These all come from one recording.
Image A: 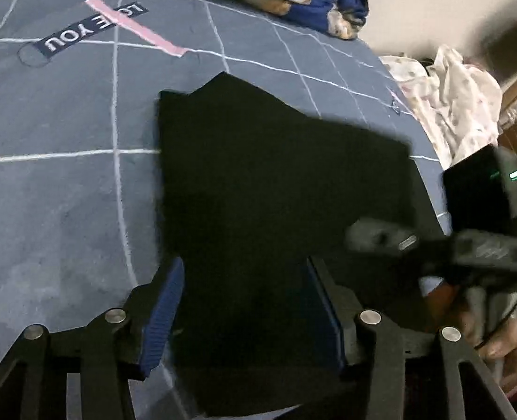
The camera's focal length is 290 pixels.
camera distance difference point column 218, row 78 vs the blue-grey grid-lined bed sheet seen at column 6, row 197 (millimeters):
120
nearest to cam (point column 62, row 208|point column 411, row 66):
point column 62, row 208
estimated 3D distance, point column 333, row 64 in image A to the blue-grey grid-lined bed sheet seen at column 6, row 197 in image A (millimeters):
505
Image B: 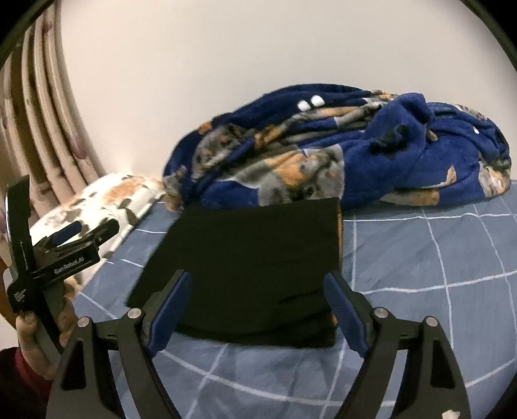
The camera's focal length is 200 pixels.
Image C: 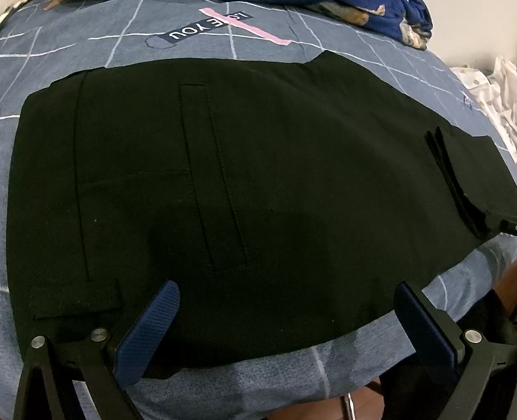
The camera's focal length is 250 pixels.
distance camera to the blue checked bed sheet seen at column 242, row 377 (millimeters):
103
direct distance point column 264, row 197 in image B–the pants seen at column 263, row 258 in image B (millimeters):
105
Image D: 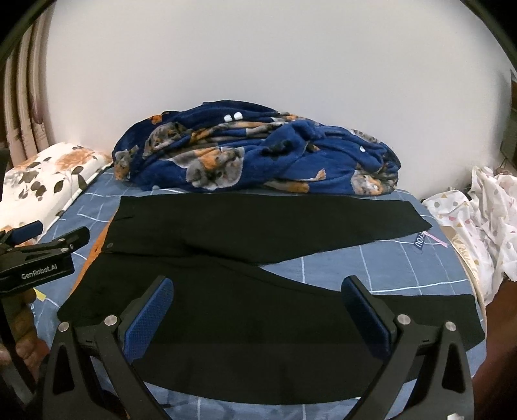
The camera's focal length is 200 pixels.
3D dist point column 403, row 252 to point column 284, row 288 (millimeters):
289
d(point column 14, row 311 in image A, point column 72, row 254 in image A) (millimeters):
52
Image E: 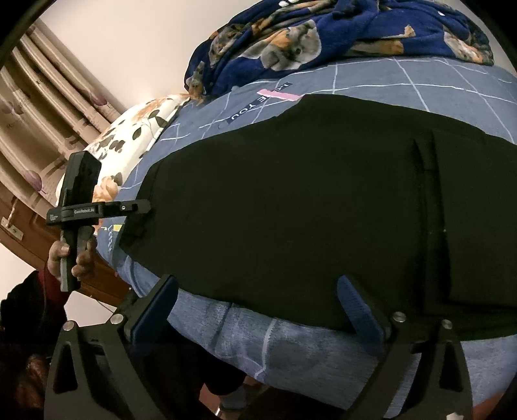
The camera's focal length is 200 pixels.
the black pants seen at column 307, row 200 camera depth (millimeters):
142
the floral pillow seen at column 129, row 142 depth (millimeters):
525
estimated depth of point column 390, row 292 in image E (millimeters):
88
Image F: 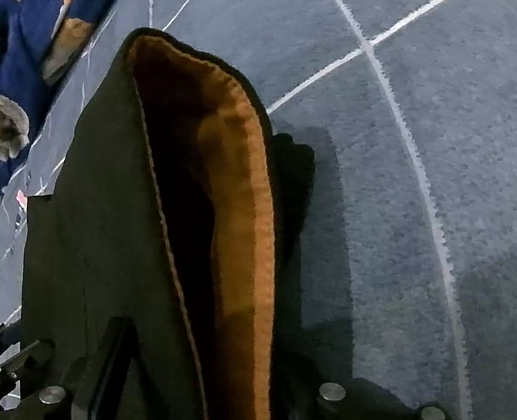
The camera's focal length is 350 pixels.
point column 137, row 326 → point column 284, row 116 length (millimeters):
91
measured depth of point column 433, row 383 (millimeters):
77
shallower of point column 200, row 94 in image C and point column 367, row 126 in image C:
point column 200, row 94 in image C
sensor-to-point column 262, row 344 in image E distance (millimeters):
111
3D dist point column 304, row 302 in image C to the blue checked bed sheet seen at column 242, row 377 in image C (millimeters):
49
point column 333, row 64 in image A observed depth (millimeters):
454
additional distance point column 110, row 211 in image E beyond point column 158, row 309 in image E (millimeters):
115
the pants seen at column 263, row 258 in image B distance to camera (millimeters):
248
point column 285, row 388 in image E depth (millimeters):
87
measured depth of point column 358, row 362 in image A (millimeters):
65
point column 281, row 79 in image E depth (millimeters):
333
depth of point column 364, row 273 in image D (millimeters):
313
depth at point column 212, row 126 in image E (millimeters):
355
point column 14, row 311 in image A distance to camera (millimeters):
108
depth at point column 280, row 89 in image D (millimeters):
485
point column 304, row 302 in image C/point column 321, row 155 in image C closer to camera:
point column 304, row 302 in image C
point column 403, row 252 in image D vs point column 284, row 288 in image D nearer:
point column 284, row 288 in image D
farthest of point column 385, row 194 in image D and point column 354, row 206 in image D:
point column 385, row 194 in image D
